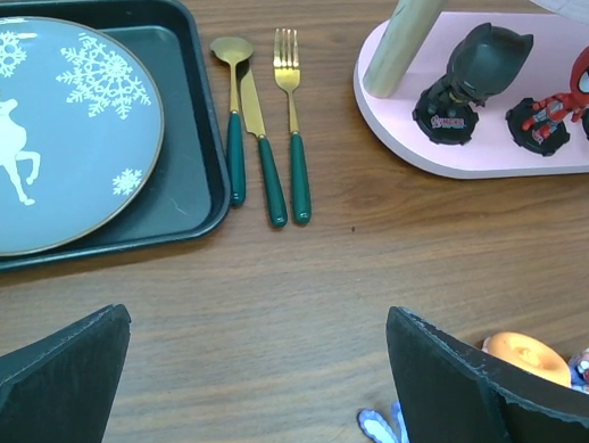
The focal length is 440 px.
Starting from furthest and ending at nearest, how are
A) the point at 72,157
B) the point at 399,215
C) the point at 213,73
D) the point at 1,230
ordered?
the point at 213,73
the point at 399,215
the point at 72,157
the point at 1,230

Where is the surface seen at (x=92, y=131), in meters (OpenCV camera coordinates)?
(-0.162, -0.072, 0.353)

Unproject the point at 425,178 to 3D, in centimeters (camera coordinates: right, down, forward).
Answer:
(11.8, -3.8, 40.4)

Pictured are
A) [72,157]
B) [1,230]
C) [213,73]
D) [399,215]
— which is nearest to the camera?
[1,230]

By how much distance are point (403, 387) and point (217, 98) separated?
32.9 centimetres

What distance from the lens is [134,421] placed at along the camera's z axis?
286 millimetres

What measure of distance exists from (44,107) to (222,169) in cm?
15.6

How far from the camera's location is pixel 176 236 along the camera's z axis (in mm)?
318

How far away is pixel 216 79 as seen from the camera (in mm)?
407

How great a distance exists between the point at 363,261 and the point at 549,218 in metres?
0.188

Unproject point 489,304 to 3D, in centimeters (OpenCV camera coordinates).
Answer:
(16.0, 6.8, 36.5)

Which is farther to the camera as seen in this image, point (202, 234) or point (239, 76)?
point (239, 76)

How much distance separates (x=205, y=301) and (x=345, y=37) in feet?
0.986

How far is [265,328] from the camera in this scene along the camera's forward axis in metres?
0.326

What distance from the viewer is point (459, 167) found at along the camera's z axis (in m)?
0.379

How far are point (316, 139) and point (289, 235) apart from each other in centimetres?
9.6

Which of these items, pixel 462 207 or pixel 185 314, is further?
pixel 462 207

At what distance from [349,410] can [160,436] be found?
13.2 cm

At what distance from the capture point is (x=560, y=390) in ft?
0.267

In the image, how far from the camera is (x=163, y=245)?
12.54 inches

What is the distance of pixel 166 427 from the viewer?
0.288 metres

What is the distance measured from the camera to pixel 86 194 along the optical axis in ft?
1.073

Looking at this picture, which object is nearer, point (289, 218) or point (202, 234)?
point (202, 234)
